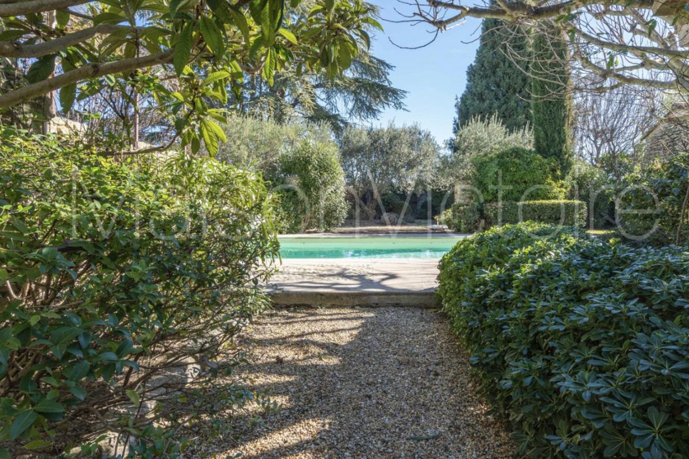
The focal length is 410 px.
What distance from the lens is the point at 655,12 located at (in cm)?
311

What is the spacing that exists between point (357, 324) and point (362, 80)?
1448cm

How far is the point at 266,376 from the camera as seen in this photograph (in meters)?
2.73

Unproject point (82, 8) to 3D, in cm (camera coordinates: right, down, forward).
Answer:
(-229, -195, 360)

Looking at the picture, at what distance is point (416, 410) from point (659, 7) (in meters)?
3.52

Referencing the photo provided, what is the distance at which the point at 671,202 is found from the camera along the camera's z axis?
401 cm

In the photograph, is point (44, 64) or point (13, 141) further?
point (44, 64)

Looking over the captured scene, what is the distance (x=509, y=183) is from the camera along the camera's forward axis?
11129 mm

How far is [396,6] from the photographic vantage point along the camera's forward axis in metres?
4.23

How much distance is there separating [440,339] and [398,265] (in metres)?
3.06

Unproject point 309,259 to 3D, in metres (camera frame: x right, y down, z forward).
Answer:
(-0.58, 0.51, 7.24)

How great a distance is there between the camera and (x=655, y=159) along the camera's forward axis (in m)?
5.03

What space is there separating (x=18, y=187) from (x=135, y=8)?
926mm

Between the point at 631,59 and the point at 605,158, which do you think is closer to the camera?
the point at 631,59

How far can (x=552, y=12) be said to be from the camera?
3.82m

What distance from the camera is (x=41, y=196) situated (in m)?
1.30

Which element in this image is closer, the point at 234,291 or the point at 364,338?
the point at 234,291

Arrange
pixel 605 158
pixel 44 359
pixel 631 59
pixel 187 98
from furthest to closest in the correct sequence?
pixel 605 158 > pixel 631 59 > pixel 187 98 > pixel 44 359

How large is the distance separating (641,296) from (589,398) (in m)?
0.69

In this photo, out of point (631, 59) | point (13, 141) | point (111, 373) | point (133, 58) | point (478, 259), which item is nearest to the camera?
point (111, 373)

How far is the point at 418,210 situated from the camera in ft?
57.3

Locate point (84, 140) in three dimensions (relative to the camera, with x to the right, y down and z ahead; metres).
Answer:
(-1.50, -0.52, 2.43)

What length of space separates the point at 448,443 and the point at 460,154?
14.6m
